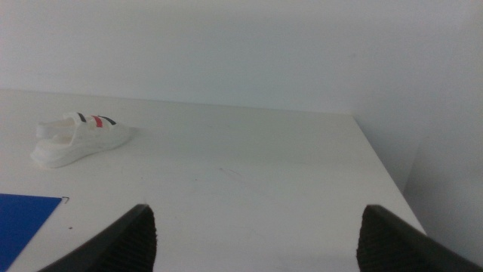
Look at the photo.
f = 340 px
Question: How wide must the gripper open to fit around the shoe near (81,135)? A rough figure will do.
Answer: Roughly 6 cm

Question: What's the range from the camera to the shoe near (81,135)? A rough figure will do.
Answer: Roughly 46 cm

